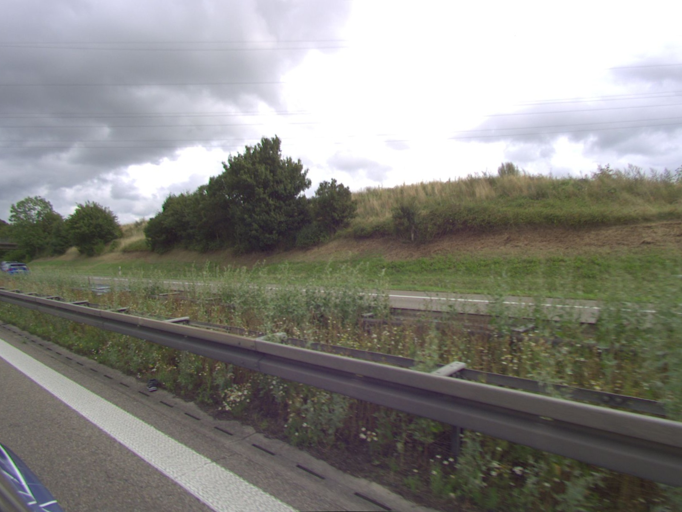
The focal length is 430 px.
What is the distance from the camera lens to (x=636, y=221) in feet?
58.9

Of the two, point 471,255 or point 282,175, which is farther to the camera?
point 282,175

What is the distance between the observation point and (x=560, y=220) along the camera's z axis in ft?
66.4

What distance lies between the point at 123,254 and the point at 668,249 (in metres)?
57.4

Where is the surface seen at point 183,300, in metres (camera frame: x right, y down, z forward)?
(-3.12, 0.87, 8.55)

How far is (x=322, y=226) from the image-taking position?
3091cm

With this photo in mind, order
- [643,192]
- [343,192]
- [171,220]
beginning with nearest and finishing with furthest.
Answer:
1. [643,192]
2. [343,192]
3. [171,220]

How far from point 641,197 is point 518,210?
5.87m

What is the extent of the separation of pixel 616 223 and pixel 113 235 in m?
65.2

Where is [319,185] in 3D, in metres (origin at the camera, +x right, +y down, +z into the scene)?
(-1.51, -4.94, 30.73)

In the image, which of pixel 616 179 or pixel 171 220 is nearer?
pixel 616 179

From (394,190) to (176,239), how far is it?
26106 millimetres

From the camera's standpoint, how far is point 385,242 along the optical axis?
86.5ft

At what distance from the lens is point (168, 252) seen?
4737cm

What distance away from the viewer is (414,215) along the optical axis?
24.6m

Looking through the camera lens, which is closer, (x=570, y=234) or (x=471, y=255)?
(x=570, y=234)

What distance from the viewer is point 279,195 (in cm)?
3203

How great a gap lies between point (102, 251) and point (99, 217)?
4922 mm

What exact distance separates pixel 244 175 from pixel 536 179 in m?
20.1

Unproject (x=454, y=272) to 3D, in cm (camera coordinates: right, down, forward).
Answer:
(555, 75, 2063)

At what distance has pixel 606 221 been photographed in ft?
61.5

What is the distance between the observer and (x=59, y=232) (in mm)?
77374

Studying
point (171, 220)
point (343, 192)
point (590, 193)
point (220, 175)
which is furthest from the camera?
point (171, 220)
